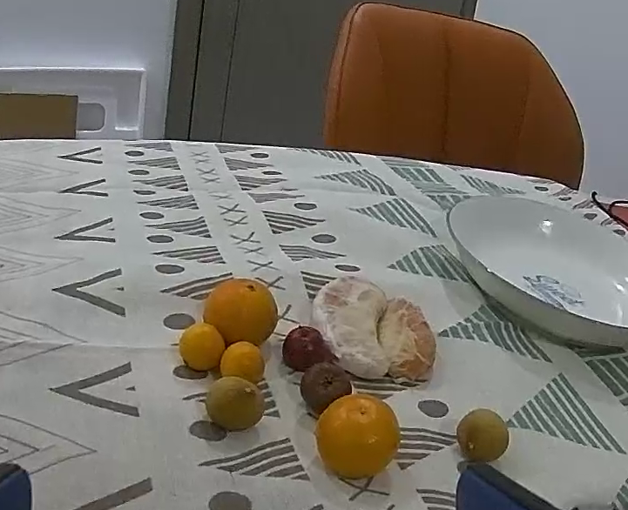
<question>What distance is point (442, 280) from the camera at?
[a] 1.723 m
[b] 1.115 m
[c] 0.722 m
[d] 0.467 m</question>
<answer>d</answer>
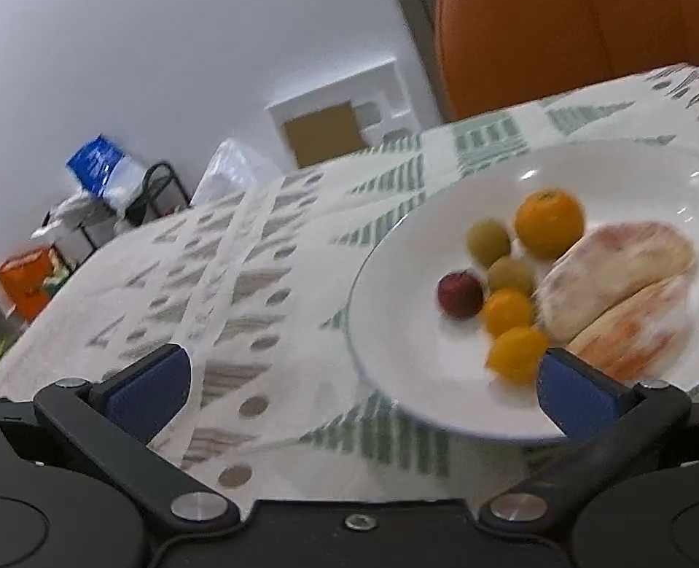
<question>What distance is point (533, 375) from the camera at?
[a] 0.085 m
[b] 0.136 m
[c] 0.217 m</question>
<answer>c</answer>
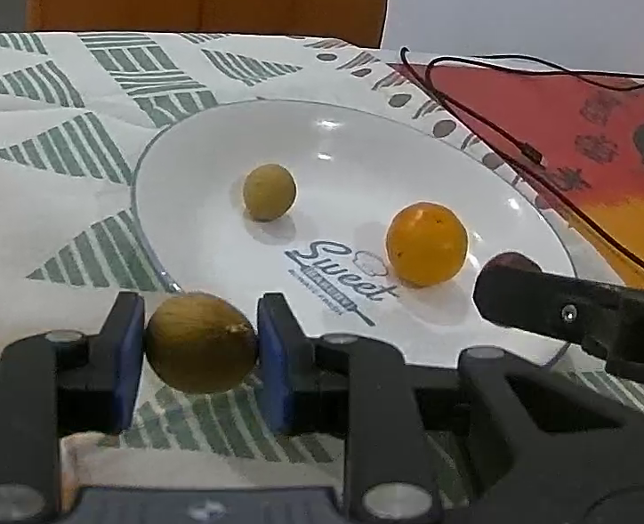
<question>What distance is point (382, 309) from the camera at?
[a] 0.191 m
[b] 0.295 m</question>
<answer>b</answer>
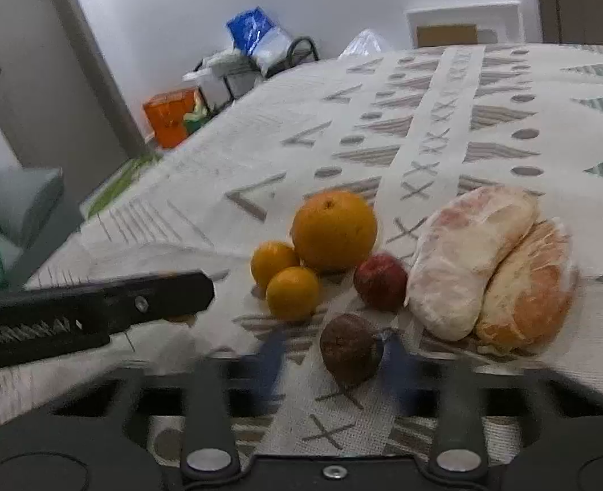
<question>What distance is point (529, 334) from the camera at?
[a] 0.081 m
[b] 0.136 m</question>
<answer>b</answer>
